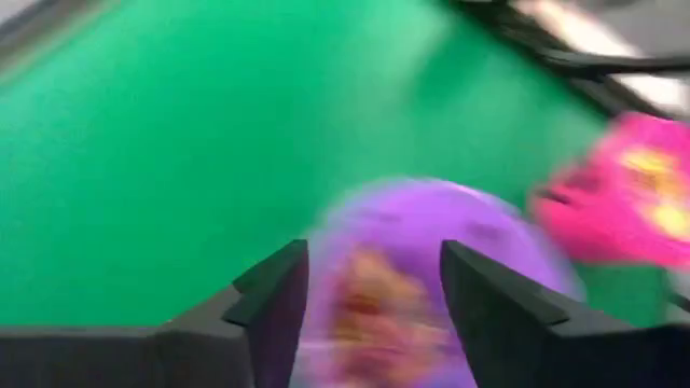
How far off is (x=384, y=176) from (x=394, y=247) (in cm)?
10.1

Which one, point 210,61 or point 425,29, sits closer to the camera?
point 210,61

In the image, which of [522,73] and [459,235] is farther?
[522,73]

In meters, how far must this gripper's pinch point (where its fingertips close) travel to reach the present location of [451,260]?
0.022

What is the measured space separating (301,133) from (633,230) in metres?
0.318

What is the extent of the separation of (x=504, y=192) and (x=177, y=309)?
0.359m

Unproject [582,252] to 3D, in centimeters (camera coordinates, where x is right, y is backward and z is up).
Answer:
(25.2, -37.1, -6.0)

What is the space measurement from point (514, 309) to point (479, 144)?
1.269 feet

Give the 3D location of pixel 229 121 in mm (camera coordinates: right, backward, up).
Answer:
(-114, -335, 73)

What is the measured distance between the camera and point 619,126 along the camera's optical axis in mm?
522

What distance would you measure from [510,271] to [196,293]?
25.8cm

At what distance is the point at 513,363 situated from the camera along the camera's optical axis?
70mm

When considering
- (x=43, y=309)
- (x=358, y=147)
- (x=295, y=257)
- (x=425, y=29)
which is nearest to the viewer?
(x=295, y=257)

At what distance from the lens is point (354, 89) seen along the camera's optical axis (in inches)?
15.50

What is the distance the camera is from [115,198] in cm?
28.2

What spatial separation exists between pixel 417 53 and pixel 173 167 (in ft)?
1.055

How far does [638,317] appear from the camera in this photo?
41.0 cm

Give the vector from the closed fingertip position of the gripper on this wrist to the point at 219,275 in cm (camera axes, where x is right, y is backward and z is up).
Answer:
(-11.6, -17.8, -4.6)

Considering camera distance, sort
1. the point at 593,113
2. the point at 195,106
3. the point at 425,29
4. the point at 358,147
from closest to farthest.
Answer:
the point at 195,106
the point at 358,147
the point at 425,29
the point at 593,113

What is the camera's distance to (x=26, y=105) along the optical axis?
0.934 ft

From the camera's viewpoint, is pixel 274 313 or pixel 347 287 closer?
pixel 274 313

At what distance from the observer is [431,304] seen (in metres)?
0.297

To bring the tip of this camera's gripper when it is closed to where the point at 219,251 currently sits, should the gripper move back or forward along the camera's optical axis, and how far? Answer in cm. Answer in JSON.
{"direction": "forward", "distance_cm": 18.4}

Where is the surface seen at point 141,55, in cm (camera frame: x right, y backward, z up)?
(-19.7, -33.0, 13.5)

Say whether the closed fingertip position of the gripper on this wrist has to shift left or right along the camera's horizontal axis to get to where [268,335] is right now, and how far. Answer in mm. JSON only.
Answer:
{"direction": "left", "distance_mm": 26}

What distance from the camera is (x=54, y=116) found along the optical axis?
0.288m

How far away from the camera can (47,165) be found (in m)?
0.275
